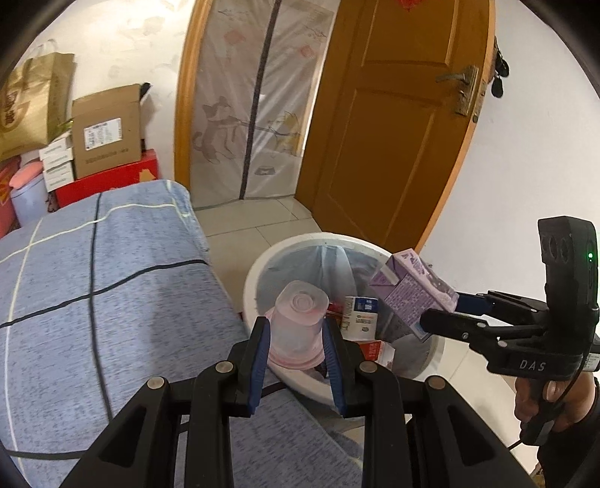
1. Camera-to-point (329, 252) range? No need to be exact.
Measured from the camera, point (329, 252) is 340 millimeters away.
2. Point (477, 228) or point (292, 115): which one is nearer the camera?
Of point (477, 228) and point (292, 115), the camera is closer to point (477, 228).
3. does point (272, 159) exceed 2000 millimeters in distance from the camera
no
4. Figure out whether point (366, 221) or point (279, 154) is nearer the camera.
The nearer to the camera, of point (279, 154) and point (366, 221), is point (366, 221).
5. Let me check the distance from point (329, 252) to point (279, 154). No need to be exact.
The actual distance between point (329, 252) and point (279, 154) is close to 1205 millimeters.
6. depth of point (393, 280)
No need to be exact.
In camera coordinates, point (393, 280) has a depth of 170 millimeters.
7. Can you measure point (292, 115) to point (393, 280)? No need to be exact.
distance from point (292, 115) to point (393, 280) is roughly 1361 millimeters
